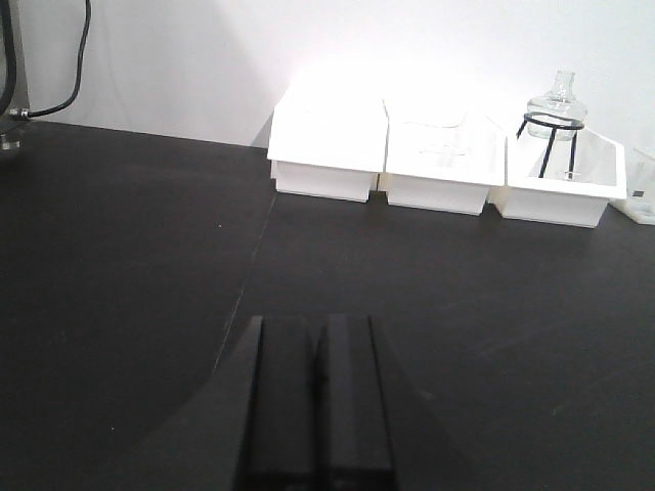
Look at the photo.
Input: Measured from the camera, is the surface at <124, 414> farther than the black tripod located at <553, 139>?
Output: no
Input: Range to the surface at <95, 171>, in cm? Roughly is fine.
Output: It's about 70 cm away.
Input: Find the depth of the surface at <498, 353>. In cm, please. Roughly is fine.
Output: Roughly 42 cm from the viewpoint.
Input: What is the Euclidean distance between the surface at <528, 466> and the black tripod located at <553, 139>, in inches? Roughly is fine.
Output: The distance is about 19 in.
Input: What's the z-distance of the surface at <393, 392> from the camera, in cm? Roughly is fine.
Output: Maybe 9 cm.
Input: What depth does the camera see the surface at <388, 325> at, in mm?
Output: Depth: 438 mm.
